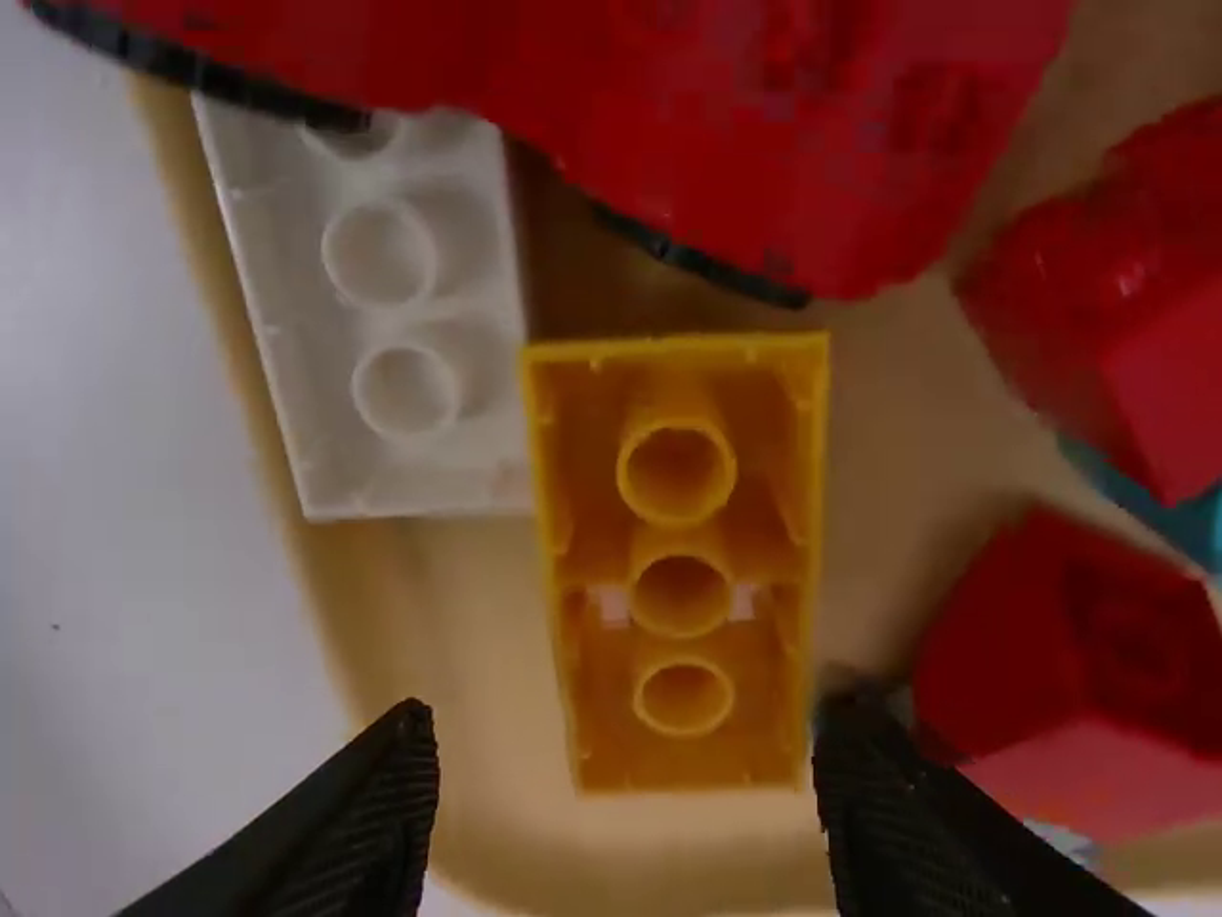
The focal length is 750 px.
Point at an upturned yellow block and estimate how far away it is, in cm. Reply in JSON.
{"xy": [678, 537], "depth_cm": 8.9}
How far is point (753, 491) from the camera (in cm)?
9.2
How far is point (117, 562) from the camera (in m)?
0.12
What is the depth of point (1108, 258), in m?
0.07
